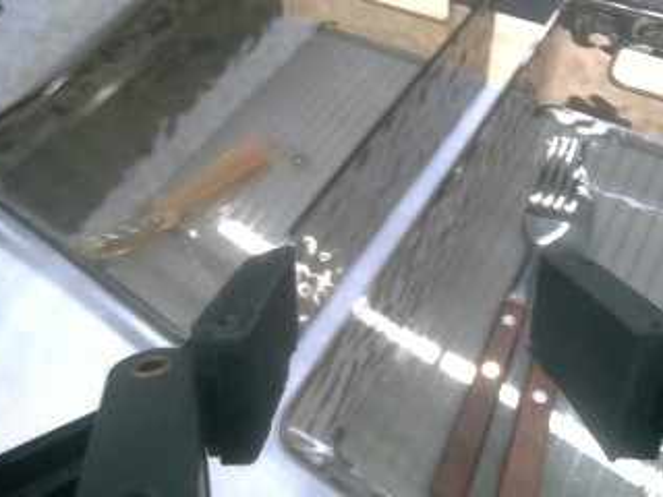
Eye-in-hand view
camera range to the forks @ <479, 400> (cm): 21
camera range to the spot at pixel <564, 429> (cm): 20
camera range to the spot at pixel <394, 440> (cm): 21
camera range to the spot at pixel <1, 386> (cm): 27
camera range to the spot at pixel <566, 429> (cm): 20
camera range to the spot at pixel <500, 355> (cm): 22
